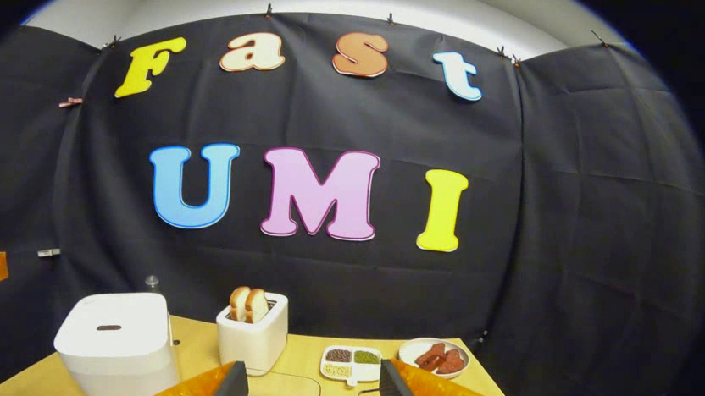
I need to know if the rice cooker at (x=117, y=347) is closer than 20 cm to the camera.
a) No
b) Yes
a) No

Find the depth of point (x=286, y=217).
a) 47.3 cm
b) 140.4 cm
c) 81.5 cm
c) 81.5 cm

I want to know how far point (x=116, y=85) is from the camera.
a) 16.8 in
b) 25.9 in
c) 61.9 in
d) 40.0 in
b) 25.9 in

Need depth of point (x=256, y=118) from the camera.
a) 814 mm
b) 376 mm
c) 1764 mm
a) 814 mm

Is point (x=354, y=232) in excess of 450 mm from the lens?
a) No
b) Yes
b) Yes

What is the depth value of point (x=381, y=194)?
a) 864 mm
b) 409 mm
a) 864 mm

